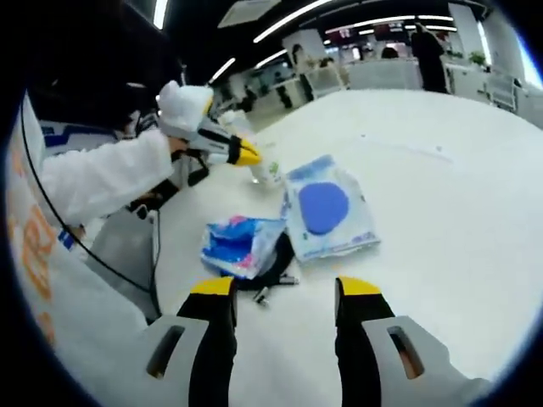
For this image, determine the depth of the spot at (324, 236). Roughly 0.230 m.
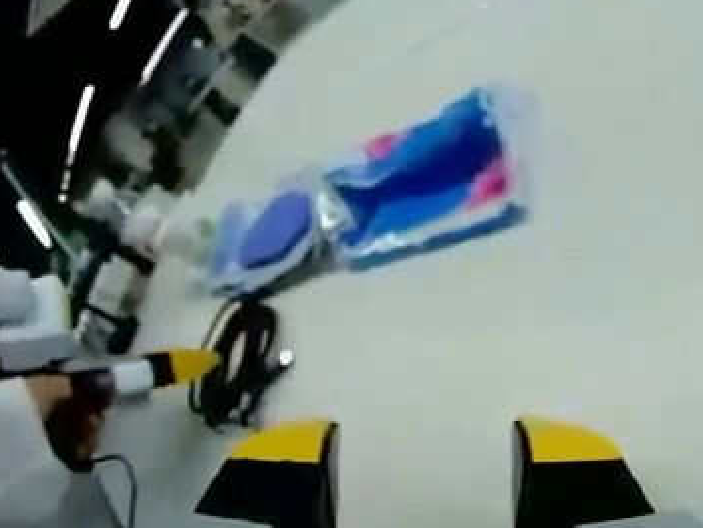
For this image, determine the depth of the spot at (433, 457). Roughly 0.161 m.
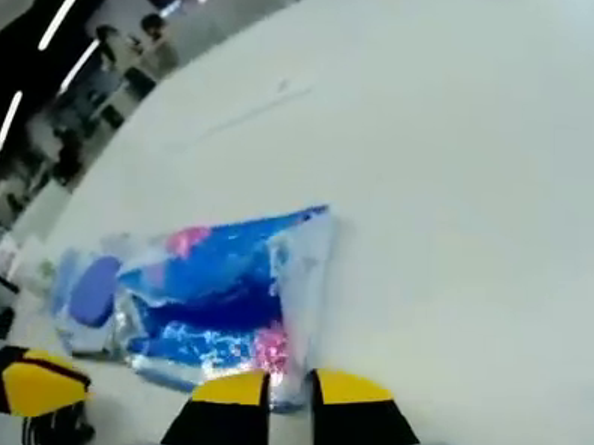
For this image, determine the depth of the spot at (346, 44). Roughly 0.329 m.
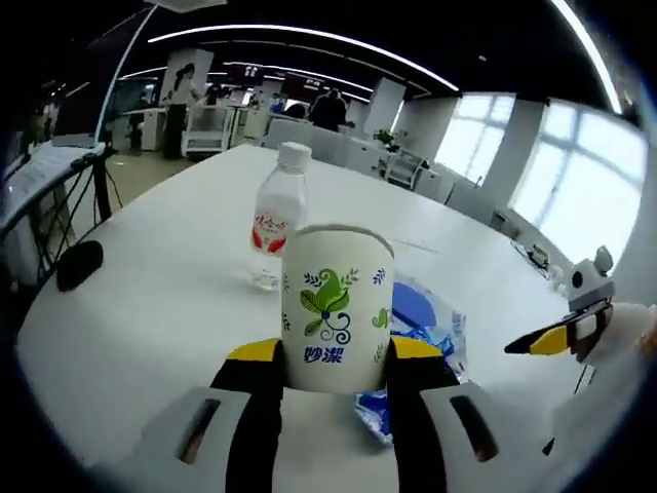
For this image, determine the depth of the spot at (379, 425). Roughly 0.135 m.
